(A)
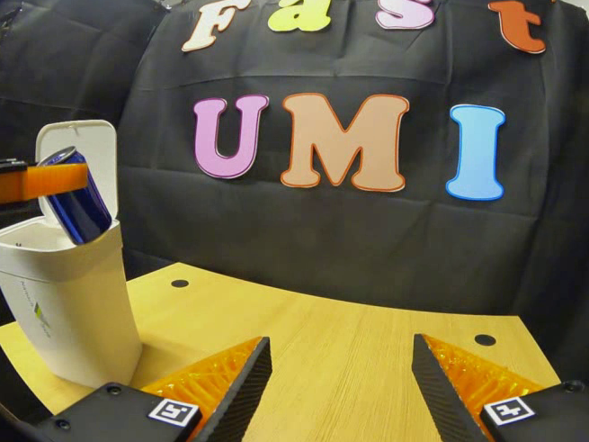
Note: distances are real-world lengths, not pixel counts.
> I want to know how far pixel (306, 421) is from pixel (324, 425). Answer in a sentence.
From pixel (306, 421) to pixel (324, 425) it is 0.026 metres.
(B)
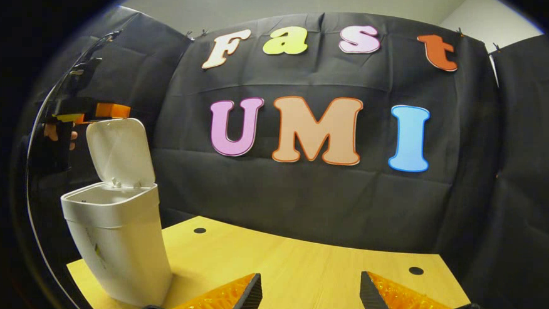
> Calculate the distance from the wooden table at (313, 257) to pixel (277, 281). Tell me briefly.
Straight-line distance, the wooden table at (313, 257) to pixel (277, 281): 0.184 metres.
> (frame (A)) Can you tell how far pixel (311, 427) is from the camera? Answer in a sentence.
Relative to the camera, pixel (311, 427) sits at a depth of 0.314 metres.
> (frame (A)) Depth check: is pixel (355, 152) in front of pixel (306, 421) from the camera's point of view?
No
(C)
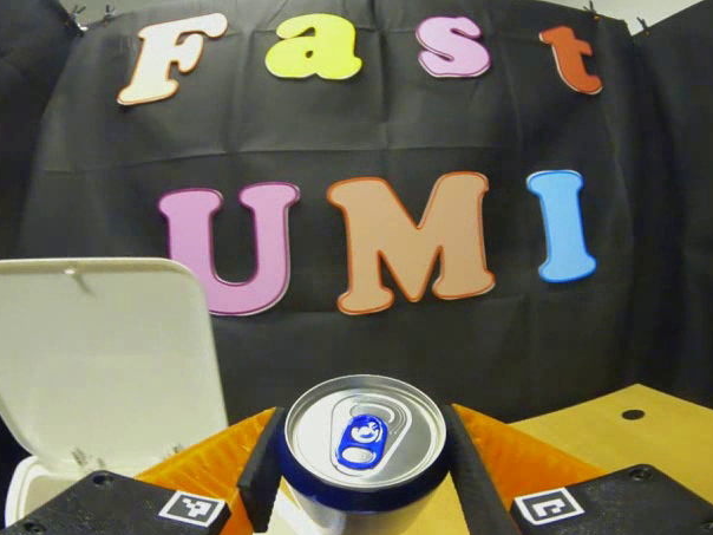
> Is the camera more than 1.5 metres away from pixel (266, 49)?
No
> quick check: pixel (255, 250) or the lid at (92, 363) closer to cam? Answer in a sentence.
Comparing how far pixel (255, 250) and the lid at (92, 363) are from the camera, the nearer is the lid at (92, 363).
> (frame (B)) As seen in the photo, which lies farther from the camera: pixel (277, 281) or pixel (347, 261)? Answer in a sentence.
Of pixel (277, 281) and pixel (347, 261), the one with the larger depth is pixel (347, 261).
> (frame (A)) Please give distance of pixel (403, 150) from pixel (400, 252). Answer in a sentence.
The direct distance between pixel (403, 150) and pixel (400, 252) works out to 0.315 metres.
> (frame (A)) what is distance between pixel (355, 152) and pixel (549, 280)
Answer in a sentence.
The Euclidean distance from pixel (355, 152) to pixel (549, 280) measures 0.717 metres.
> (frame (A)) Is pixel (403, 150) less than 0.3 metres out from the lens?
No
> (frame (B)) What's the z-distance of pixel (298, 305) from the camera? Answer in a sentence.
Measured from the camera, pixel (298, 305) is 0.326 metres away.
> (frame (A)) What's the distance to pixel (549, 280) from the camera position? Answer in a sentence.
The z-distance from the camera to pixel (549, 280) is 0.601 metres.
